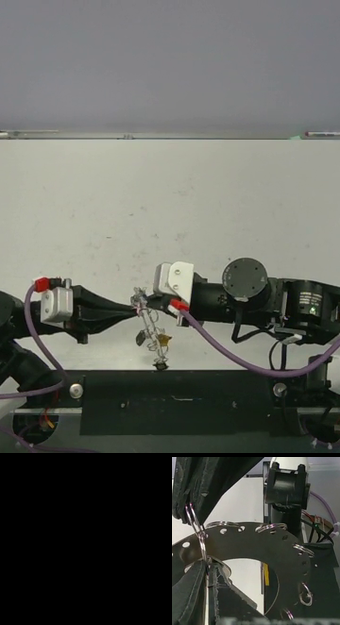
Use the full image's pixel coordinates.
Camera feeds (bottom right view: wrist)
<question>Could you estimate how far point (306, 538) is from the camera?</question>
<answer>It's about 23 inches away.</answer>
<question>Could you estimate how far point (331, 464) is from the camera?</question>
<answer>It's about 33 inches away.</answer>
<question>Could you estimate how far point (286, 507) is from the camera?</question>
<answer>It's about 21 inches away.</answer>
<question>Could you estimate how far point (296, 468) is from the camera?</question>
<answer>It's about 19 inches away.</answer>
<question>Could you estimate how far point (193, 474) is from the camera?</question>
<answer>It's about 6 inches away.</answer>
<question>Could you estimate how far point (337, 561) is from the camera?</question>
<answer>It's about 21 inches away.</answer>
